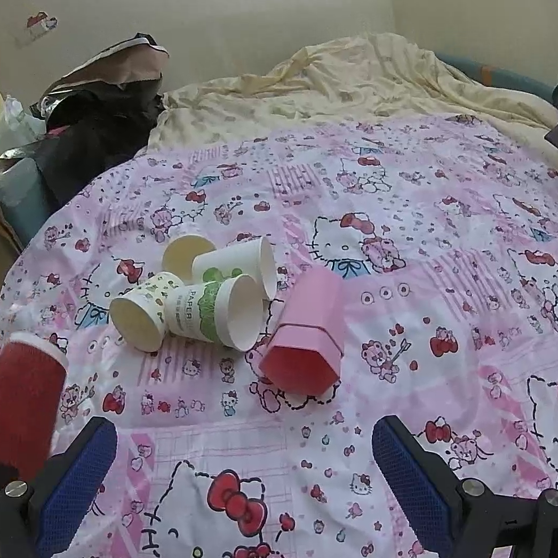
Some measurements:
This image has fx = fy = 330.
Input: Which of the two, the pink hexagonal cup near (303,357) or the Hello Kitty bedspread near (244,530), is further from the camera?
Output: pink hexagonal cup
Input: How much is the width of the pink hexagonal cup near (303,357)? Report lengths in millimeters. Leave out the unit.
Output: 57
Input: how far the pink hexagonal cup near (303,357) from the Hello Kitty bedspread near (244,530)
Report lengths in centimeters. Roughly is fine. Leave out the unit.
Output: 14
